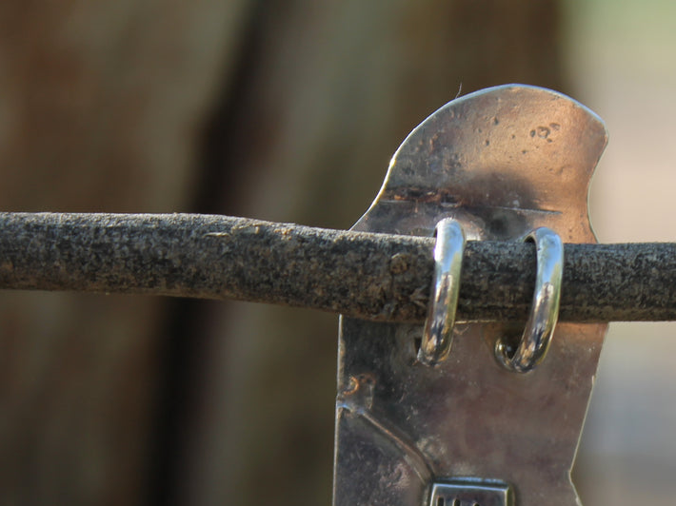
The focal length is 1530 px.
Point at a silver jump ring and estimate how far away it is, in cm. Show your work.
Location: (539, 307)
Edge pixels: (521, 372), (555, 233)
Apparent size = sqrt((555 - 521)**2 + (372 - 233)**2) = 143 px
True size ~ 1.0 cm
Depth = focal length * true size / apparent size = 1530 * 1.0 / 143 = 10.7 cm
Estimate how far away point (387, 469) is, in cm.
12.0
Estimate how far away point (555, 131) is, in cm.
12.0
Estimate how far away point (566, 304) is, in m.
0.110
